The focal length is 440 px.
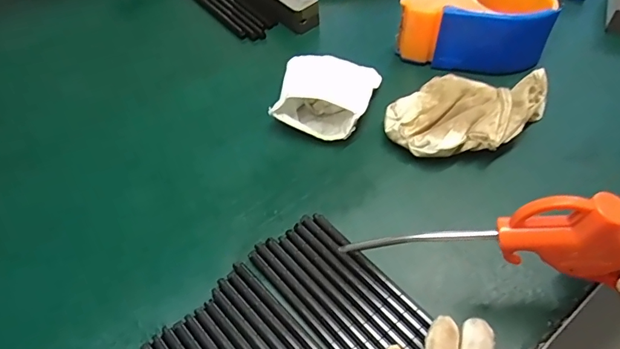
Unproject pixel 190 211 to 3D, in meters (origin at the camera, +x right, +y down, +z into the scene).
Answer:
(-0.097, 0.030, 0.353)

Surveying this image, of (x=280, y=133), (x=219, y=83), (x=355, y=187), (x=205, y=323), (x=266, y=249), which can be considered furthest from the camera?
(x=219, y=83)

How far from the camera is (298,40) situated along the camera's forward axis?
487 millimetres

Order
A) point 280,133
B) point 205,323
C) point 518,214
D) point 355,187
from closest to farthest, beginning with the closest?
point 518,214 → point 205,323 → point 355,187 → point 280,133

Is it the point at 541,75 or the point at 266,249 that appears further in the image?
the point at 541,75

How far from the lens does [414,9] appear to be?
1.295 feet

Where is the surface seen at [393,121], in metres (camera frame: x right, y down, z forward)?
(0.072, -0.045, 0.373)

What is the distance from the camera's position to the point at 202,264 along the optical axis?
0.32 m

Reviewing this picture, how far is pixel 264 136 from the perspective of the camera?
15.38 inches

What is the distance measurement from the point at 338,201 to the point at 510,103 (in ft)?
0.54

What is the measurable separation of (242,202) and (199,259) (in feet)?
0.19

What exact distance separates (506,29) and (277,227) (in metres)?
0.27

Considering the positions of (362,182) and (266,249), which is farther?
(362,182)

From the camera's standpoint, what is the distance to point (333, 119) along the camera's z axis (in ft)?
1.31

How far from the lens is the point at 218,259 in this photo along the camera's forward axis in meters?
0.32

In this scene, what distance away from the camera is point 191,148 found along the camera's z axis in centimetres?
39.3

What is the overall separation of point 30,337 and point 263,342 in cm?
16.6

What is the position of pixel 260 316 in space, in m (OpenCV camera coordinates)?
(-0.033, 0.096, 0.293)

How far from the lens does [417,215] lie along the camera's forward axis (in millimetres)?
338

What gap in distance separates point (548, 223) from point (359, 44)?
0.30 m

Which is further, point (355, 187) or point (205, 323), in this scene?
point (355, 187)

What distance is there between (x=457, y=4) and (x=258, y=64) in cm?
20.3

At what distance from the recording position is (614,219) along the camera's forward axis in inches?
8.49
